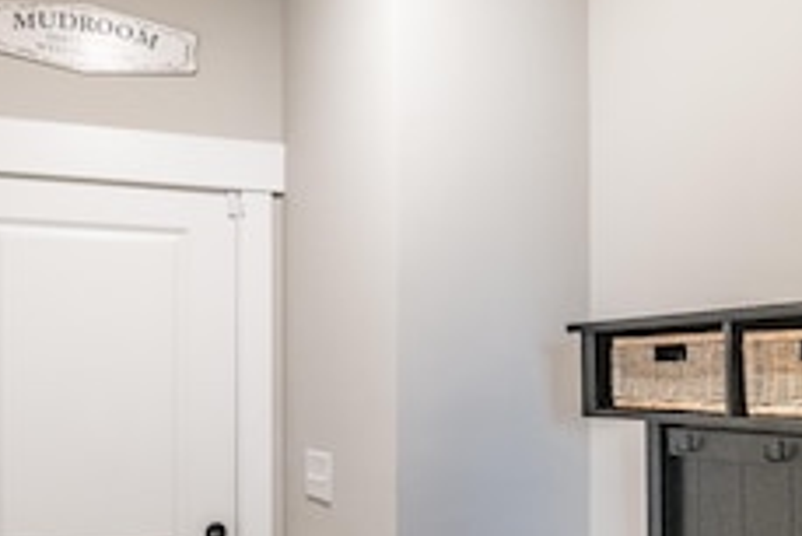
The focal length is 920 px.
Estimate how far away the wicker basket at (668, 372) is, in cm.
176.5
